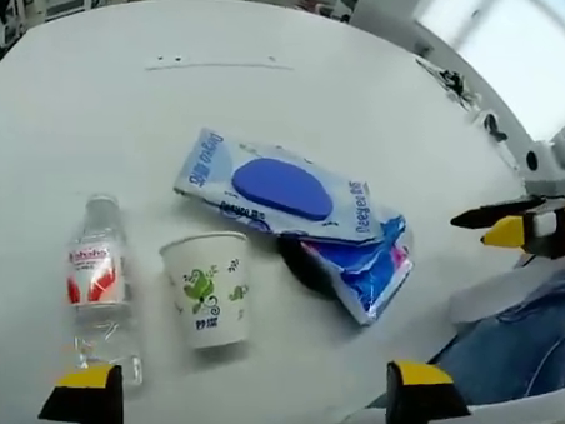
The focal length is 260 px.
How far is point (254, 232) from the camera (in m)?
0.274
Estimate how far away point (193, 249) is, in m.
0.186
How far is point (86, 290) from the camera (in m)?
0.159
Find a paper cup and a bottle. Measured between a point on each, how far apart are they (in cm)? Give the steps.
Paper cup: pixel (205, 265), depth ≈ 18.4 cm
Bottle: pixel (100, 290), depth ≈ 16.3 cm
Gap in the image plane ≈ 7.7 cm
Depth gap = 18.4 − 16.3 = 2.1 cm
Total distance = √(gap in the image plane² + depth gap²) = √(7.7² + 2.1²) = 8.0 cm
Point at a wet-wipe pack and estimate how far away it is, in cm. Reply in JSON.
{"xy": [266, 188], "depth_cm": 26.4}
